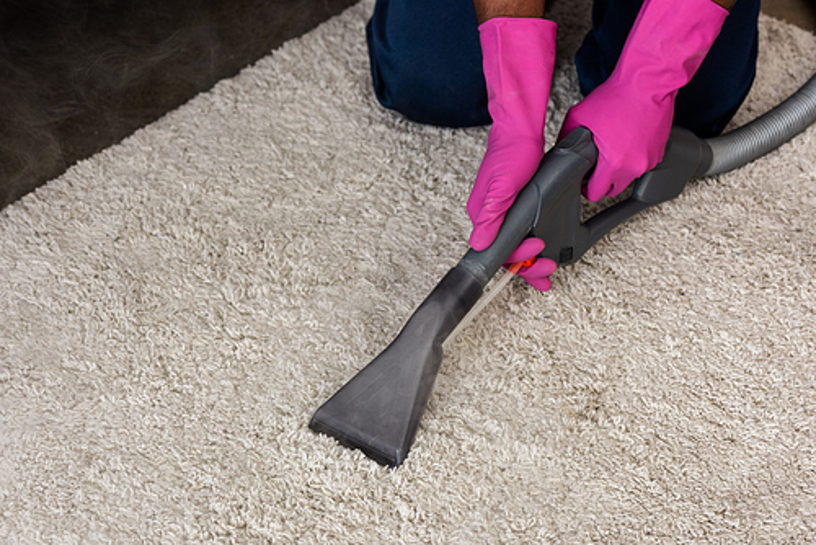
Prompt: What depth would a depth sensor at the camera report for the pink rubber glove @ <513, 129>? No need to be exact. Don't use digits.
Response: eighty-eight centimetres

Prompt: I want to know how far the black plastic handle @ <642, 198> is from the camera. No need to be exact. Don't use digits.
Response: ninety-seven centimetres

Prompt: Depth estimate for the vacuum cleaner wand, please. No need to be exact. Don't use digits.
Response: eighty-three centimetres

